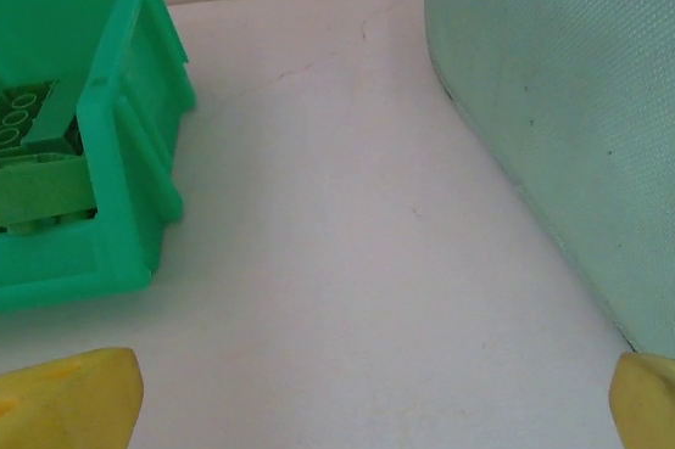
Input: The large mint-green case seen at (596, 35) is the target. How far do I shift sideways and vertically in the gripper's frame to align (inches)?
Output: right by 2.4 in, then up by 2.1 in
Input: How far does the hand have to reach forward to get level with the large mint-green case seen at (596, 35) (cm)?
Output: approx. 7.1 cm
